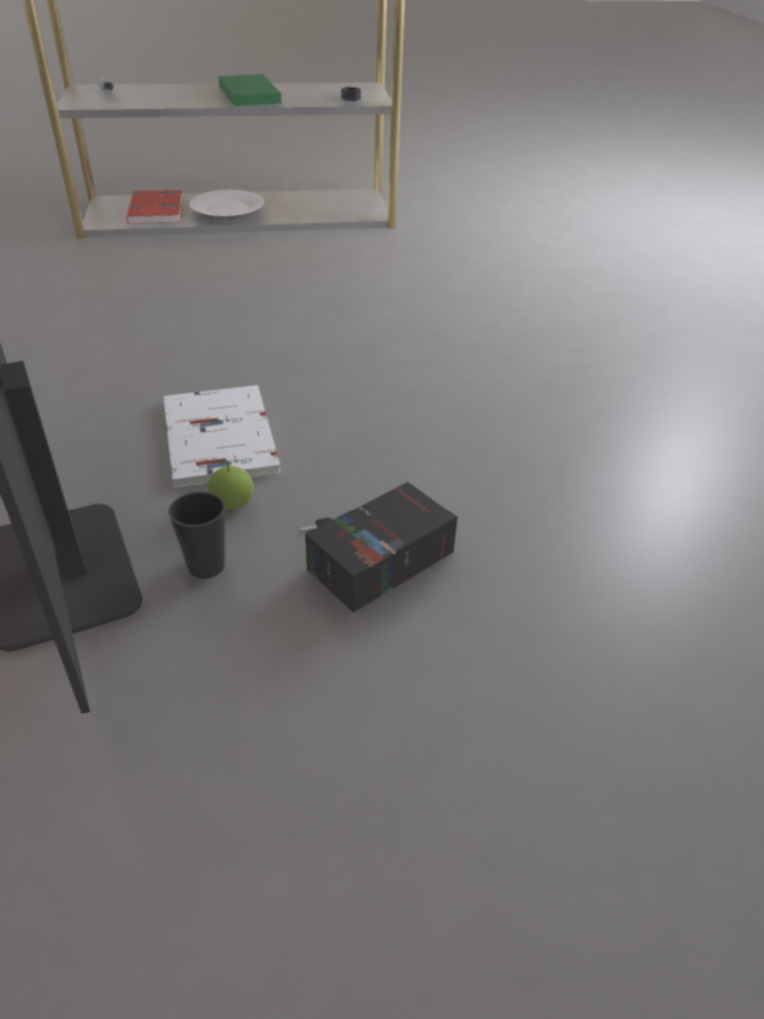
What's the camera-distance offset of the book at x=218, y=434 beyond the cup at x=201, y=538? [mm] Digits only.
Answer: 265
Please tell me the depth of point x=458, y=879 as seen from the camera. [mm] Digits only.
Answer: 715
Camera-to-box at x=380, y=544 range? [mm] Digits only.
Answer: 957
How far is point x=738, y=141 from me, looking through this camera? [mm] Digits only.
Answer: 2530
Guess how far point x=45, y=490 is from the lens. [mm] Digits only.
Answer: 884
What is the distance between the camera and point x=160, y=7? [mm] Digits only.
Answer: 4144
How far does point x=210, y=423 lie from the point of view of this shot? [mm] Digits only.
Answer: 1226
